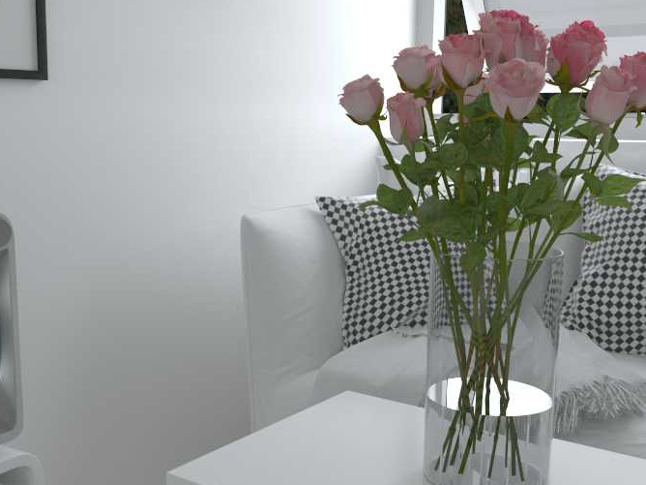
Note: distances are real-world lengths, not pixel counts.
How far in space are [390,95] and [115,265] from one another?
4.21ft

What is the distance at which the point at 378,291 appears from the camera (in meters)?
2.05

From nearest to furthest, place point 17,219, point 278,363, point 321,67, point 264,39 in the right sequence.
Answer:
point 17,219
point 278,363
point 264,39
point 321,67

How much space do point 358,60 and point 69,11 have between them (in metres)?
1.12

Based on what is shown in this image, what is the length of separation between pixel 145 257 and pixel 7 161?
17.4 inches

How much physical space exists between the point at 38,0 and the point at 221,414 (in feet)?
3.81

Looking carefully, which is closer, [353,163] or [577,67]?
[577,67]

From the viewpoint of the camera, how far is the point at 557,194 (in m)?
1.00

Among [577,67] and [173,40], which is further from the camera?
[173,40]

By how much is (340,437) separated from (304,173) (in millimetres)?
1318

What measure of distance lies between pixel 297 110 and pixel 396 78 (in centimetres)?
56

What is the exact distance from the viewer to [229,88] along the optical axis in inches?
86.5

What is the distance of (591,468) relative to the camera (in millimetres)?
1192

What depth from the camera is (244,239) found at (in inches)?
76.5

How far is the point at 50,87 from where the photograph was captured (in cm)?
174

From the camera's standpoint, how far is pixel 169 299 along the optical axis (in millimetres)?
2083

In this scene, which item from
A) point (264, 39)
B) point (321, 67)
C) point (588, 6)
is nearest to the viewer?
point (264, 39)

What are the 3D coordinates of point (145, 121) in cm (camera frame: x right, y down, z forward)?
(-41, -28, 196)

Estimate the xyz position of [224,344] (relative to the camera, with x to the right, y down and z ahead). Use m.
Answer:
(-0.26, 0.27, 2.27)

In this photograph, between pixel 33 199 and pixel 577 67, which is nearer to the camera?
pixel 577 67

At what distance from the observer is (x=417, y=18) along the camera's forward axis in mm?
2956

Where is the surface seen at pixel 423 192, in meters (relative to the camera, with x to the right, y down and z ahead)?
(0.12, -0.06, 1.05)

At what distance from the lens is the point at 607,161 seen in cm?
252
